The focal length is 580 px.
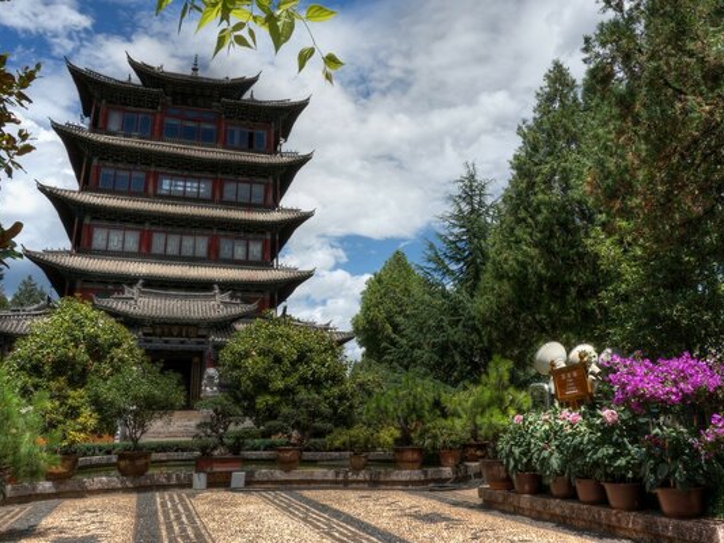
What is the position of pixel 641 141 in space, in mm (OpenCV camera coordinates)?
(4475, -2074, 9143)

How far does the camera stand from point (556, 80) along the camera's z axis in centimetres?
1922

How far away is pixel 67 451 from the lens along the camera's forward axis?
40.4ft

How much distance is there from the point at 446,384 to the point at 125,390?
9.75 meters

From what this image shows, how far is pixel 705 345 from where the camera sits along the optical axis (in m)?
10.5

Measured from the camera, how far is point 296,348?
60.2ft

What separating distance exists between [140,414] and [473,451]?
805 centimetres

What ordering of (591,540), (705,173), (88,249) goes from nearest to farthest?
1. (591,540)
2. (705,173)
3. (88,249)

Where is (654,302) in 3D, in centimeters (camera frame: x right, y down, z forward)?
(559, 59, 1094)

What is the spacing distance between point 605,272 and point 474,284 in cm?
668

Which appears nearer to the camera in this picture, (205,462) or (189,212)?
(205,462)

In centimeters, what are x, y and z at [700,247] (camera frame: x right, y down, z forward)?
(625, -44, 1052)

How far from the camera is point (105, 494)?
11.9m

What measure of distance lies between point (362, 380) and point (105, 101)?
2406 cm

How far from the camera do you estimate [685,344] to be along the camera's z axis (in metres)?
10.8

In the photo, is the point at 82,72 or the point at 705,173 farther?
the point at 82,72

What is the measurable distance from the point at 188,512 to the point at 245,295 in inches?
852

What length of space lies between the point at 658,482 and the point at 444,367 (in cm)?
1433

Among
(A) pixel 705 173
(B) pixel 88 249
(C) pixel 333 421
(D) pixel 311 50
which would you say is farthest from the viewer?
(B) pixel 88 249

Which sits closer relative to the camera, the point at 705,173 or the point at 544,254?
the point at 705,173

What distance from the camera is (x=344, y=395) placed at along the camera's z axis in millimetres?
16978

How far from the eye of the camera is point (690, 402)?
6202mm

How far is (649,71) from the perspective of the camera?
8562mm
